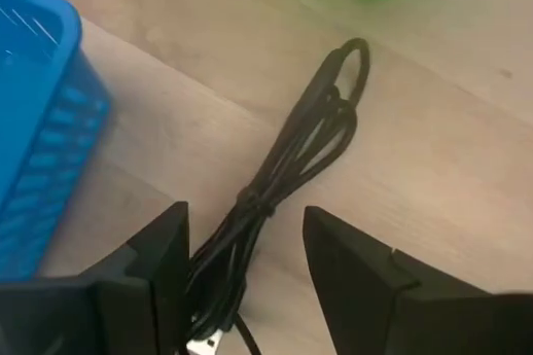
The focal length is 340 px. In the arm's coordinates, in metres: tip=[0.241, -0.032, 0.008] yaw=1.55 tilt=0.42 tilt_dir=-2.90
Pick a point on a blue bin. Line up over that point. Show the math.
Blue bin: at (3, 101)
Going straight down, the gripper lands at: (259, 219)
Error right in the picture ≈ -0.108 m
Error up in the picture ≈ 0.048 m
Picture right, in the arm's axes = (cos(yaw), sin(yaw)) = (cos(1.55), sin(1.55)) = (0.021, 1.000)
Picture up, in the arm's axes = (-sin(yaw), cos(yaw)) = (-1.000, 0.021)
Move = error right × picture right + error up × picture up = -0.108 × (0.021, 1.000) + 0.048 × (-1.000, 0.021) = (-0.050, -0.107) m
Target = tip + move = (0.241, -0.032) + (-0.050, -0.107) = (0.191, -0.139) m
Length of the move = √((-0.050)² + (-0.107)²) = 0.118 m
Lined up already (within 0.02 m)? 0.118 ≥ 0.02, so no
